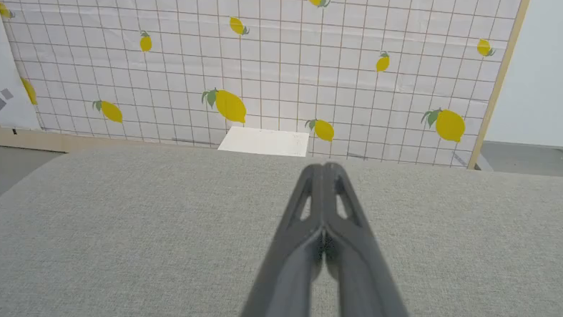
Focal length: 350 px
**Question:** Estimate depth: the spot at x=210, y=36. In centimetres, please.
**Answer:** 87.2

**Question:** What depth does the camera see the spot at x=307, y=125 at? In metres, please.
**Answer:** 0.965

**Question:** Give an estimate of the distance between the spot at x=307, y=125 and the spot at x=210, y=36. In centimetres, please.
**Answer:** 33.8

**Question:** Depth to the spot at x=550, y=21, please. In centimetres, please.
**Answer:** 89.0

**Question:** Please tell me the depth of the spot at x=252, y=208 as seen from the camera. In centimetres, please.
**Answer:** 35.0

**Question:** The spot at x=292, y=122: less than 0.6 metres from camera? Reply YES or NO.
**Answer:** NO.

